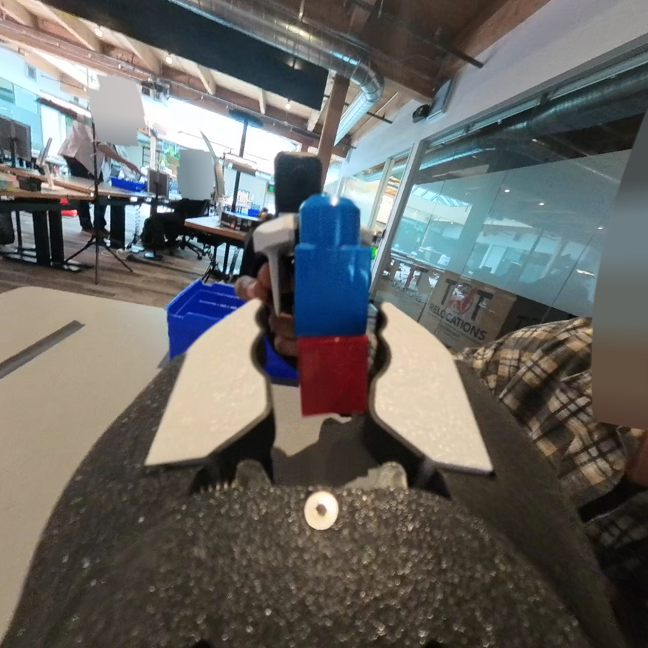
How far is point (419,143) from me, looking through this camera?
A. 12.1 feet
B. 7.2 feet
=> A
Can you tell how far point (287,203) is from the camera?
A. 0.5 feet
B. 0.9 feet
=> B
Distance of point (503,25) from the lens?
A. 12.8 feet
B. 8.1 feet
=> B
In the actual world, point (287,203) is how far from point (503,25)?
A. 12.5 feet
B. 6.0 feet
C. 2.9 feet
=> A
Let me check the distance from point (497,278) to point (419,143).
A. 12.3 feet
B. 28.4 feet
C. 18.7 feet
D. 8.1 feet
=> D
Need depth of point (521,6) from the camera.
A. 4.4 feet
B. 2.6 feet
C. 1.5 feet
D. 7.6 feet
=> D
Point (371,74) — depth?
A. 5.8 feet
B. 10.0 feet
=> B
